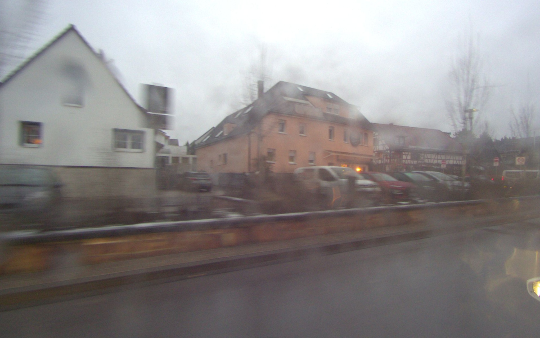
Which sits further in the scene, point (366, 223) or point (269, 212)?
point (366, 223)

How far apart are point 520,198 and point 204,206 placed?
44.6ft

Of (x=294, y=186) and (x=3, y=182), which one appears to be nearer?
(x=3, y=182)

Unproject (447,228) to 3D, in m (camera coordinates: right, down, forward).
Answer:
(4.78, 1.49, 7.52)

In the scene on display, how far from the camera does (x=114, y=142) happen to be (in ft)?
55.6

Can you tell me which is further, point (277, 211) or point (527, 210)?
point (527, 210)

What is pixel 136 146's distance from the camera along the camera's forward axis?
17428mm

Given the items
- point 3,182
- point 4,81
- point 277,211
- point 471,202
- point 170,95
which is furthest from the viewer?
point 4,81

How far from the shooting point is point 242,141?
25.0m

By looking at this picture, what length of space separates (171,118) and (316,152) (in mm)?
22203

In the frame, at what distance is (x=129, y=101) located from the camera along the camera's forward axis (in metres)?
17.1

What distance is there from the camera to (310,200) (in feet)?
24.5

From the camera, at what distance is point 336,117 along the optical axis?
29.4m

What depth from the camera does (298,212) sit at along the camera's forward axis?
607cm

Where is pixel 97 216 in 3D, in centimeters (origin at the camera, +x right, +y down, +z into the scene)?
(-277, 69, 440)

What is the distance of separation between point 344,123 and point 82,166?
23.7 m

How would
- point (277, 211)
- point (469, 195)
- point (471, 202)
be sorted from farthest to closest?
point (469, 195) > point (471, 202) > point (277, 211)

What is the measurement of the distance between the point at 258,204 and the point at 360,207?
103 inches

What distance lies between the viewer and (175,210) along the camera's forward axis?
5.15 meters

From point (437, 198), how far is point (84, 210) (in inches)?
390

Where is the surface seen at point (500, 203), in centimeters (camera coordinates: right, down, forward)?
(885, 121, 1075)

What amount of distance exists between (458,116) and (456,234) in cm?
630

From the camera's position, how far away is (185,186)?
523 centimetres
